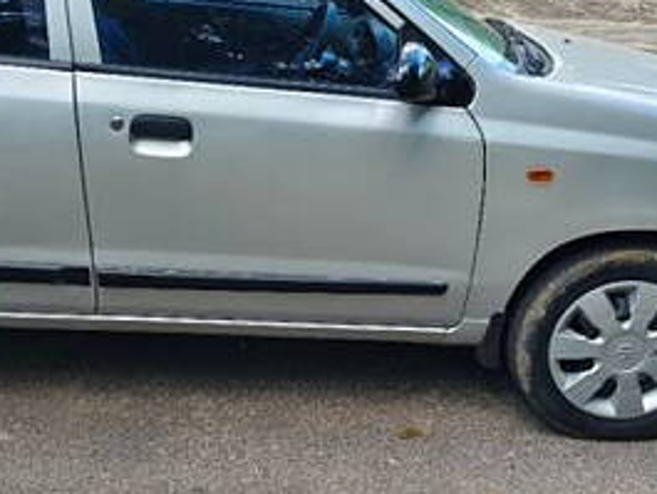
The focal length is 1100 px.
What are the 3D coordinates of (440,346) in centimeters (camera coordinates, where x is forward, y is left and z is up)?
(413, -39, -36)

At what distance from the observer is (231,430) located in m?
3.69

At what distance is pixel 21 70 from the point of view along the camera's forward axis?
131 inches

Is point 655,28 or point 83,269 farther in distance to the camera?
point 655,28

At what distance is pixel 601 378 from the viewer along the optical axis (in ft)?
12.3

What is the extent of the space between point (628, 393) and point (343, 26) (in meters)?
1.50

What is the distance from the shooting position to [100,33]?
3.36 metres

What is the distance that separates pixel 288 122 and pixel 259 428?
3.42 ft

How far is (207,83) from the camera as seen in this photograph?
11.1 feet

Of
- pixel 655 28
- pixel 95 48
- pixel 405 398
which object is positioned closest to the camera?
pixel 95 48

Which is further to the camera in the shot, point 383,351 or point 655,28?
point 655,28

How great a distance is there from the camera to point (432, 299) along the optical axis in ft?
12.1

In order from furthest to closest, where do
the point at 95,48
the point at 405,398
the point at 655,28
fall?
the point at 655,28 > the point at 405,398 > the point at 95,48

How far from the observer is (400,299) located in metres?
3.67

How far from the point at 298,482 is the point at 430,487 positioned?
0.40 metres

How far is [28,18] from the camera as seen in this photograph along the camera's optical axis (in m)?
3.34

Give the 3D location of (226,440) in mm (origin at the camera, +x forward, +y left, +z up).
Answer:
(3633, 337, -631)

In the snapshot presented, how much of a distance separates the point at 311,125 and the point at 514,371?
1.08 meters

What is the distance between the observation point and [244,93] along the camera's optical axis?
340cm

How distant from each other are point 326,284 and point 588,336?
2.81 ft

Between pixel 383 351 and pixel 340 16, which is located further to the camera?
pixel 383 351

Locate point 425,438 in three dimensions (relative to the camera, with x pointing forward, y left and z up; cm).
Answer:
(375, -31, -62)

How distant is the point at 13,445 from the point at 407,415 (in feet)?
4.38
